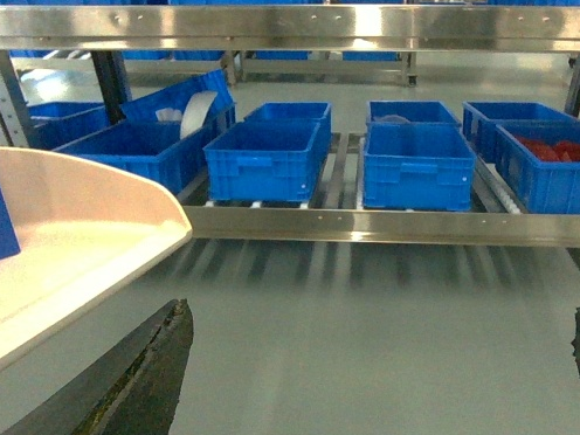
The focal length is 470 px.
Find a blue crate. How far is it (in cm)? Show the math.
Position in the image: (419, 165)
Edge pixels: (365, 164), (472, 168)
Apparent span = sqrt((472 - 365)^2 + (168 - 164)^2) = 107 px
Physical span: about 30.6 cm
Distance from the camera = focal length * physical span / apparent span = 470 * 30.6 / 107 = 134.4 cm
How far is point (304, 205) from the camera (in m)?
1.434
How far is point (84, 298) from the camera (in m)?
0.246
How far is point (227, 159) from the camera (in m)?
1.405
